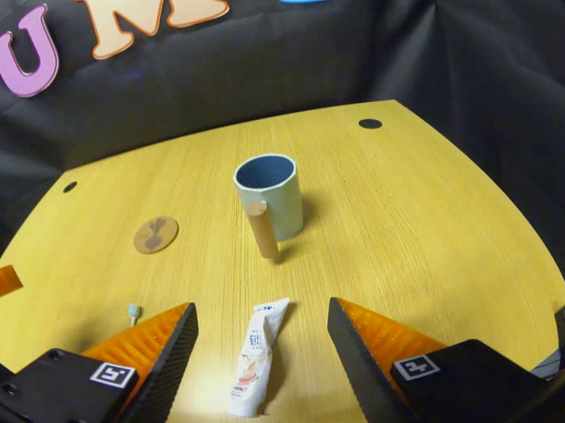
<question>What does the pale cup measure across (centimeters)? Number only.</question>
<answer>6.8</answer>
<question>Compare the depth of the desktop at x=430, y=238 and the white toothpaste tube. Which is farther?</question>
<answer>desktop</answer>
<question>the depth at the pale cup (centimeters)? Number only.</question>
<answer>28.4</answer>
